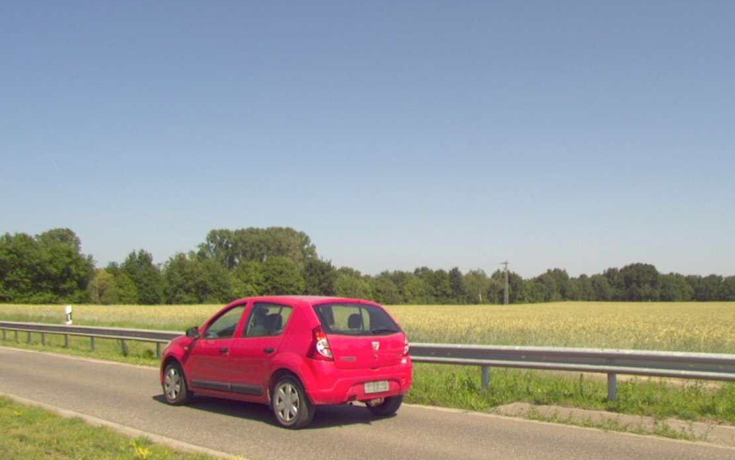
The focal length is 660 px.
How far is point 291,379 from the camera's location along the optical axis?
24.2 ft

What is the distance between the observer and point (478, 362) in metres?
9.40

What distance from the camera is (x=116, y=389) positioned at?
42.4 ft

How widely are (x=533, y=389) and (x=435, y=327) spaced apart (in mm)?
4169

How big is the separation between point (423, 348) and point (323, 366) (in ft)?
3.57

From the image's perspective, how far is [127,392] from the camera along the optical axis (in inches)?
490

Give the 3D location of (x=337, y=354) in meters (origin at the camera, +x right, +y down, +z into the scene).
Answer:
(-0.30, 1.28, 6.97)

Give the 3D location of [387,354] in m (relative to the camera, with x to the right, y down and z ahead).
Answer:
(0.22, 1.25, 6.80)

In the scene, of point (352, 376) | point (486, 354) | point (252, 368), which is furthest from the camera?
point (486, 354)

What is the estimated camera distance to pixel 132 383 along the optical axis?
1404cm

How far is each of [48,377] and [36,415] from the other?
21.6ft

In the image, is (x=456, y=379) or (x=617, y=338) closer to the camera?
(x=456, y=379)

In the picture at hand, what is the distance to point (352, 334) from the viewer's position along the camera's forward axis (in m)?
6.96

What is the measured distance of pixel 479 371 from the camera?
939cm

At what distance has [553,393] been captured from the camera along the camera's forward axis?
10134mm

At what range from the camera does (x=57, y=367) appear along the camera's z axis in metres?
18.6

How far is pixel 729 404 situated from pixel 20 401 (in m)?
11.2

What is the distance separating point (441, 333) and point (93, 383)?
952 centimetres

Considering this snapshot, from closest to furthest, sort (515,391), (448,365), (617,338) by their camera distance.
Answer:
(448,365) → (515,391) → (617,338)

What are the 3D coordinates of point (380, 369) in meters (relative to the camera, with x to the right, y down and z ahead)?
(0.15, 1.42, 6.85)

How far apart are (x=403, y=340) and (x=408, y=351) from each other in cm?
19

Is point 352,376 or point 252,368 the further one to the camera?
point 252,368

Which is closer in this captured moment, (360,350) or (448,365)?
(360,350)
